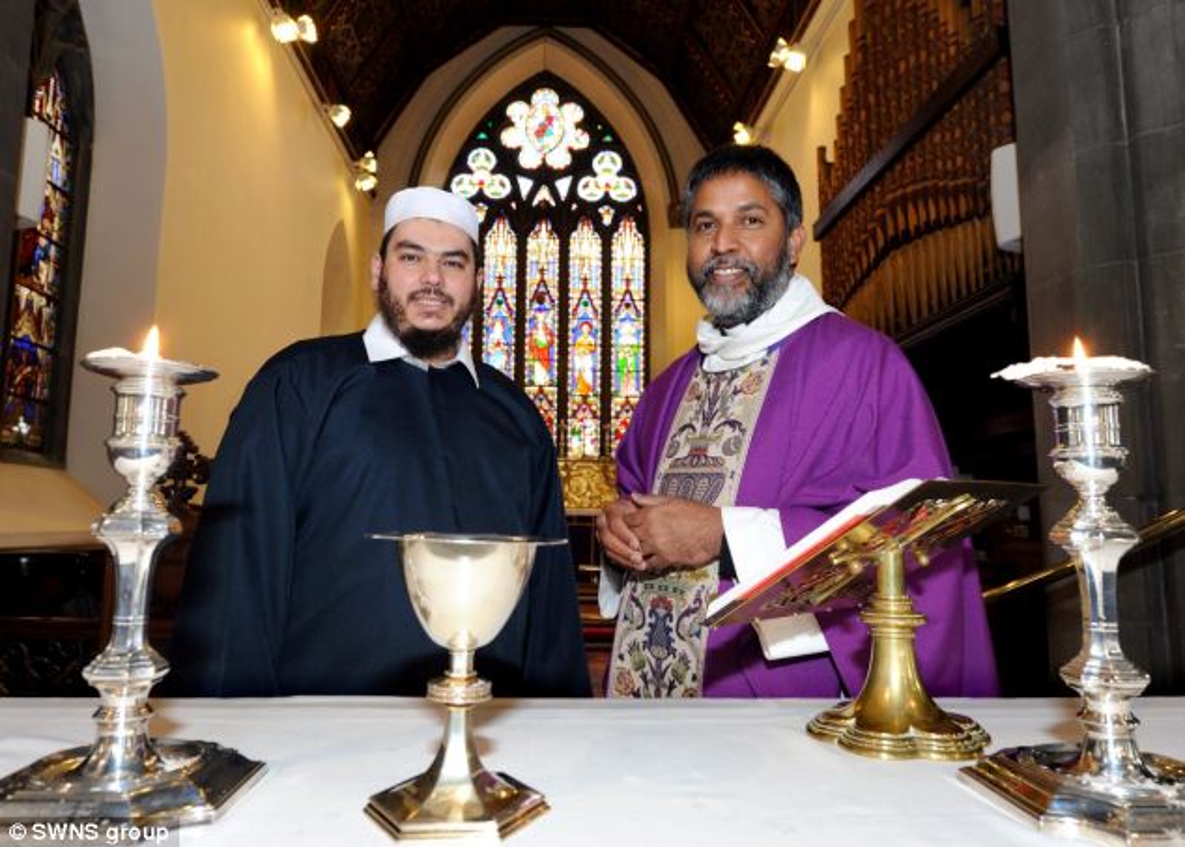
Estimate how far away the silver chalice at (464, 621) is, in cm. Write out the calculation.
Edges: (466, 534), (460, 841)
Physical size ≈ 31.9 cm
Apparent size = √((466 - 460)² + (841 - 534)²) = 307 px
Focal length ≈ 820 px
Depth = focal length × physical size / apparent size = 820 × 31.9 / 307 = 85.2 cm
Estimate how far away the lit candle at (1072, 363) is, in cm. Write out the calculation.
Edges: (990, 375), (1153, 370)
Physical size ≈ 18.5 cm
Apparent size = √((1153 - 990)² + (375 - 370)²) = 163 px
Depth = focal length × physical size / apparent size = 820 × 18.5 / 163 = 93.1 cm
